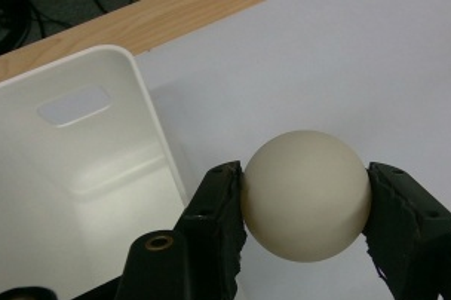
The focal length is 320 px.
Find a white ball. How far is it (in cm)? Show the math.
Location: (306, 186)
Edges: (242, 196), (370, 196)
Span in pixels = 370 - 242 = 128 px
Physical span: about 3.8 cm
Distance = focal length * physical span / span in pixels = 320 * 3.8 / 128 = 9.5 cm
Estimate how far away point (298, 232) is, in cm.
8.9
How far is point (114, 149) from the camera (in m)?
0.245
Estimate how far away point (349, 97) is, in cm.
27.0
